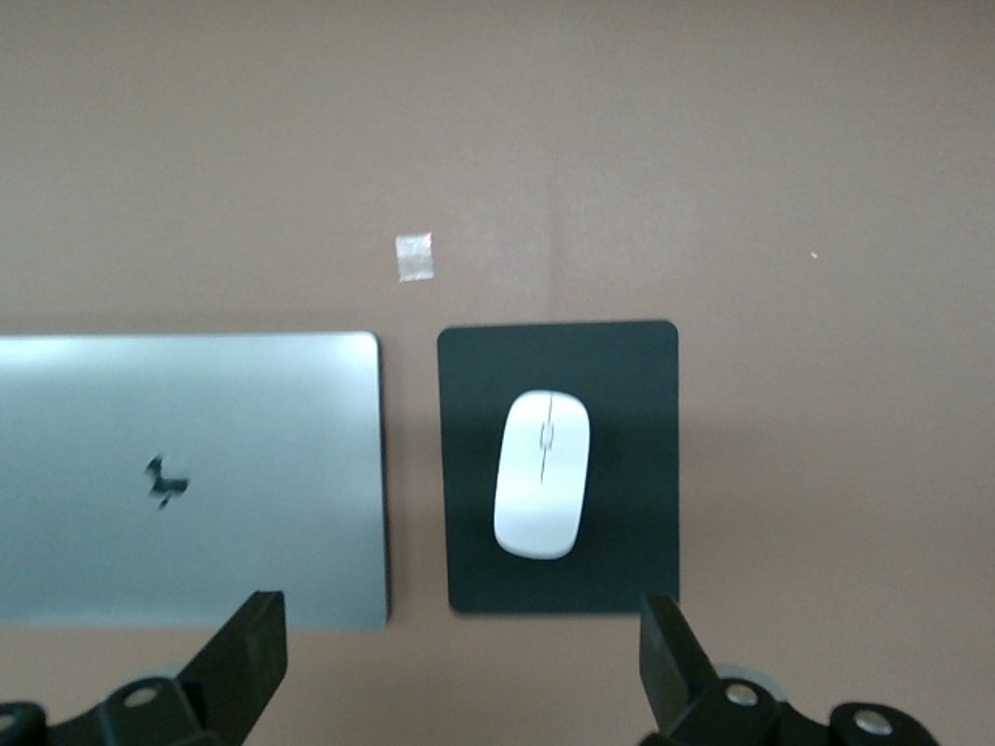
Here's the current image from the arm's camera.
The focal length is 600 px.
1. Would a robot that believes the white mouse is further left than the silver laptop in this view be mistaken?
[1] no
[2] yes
[2] yes
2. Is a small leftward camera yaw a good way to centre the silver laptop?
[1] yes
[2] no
[1] yes
